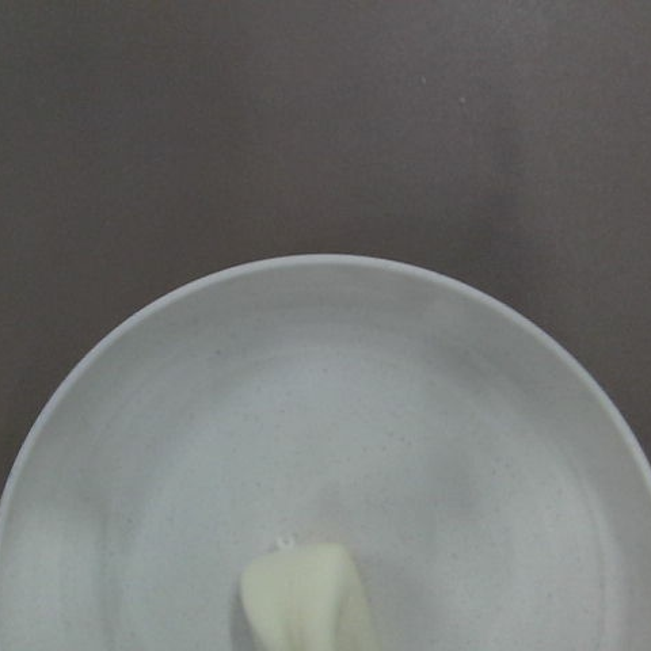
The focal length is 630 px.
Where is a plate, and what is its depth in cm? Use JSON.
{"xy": [364, 403], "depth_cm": 20.2}
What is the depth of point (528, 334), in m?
0.176
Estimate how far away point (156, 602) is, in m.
0.204
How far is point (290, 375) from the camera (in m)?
0.204
